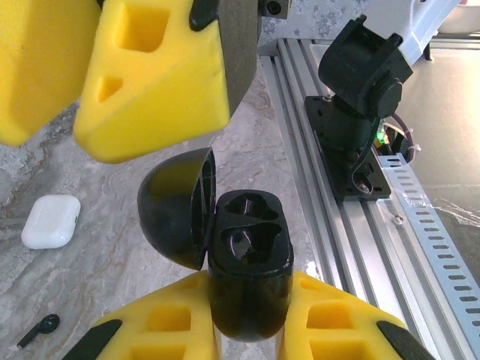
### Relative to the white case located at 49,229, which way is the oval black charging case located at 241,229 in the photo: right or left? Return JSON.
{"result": "right"}

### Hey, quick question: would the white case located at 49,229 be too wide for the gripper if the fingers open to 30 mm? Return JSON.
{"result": true}

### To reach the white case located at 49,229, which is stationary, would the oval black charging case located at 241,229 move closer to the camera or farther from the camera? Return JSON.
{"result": "farther"}

